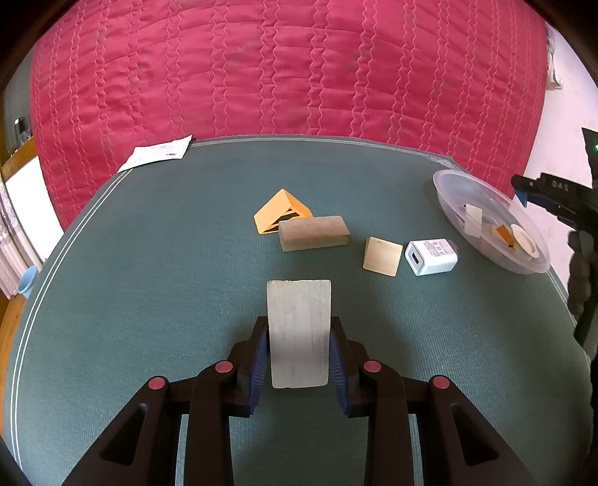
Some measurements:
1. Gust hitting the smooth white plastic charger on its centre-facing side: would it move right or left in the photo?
Right
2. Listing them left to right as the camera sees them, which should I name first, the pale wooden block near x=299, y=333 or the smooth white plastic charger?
The pale wooden block
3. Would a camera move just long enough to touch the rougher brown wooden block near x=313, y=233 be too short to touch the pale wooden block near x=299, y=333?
No
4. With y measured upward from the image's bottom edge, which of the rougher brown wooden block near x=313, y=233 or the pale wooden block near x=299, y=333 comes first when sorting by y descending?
The rougher brown wooden block
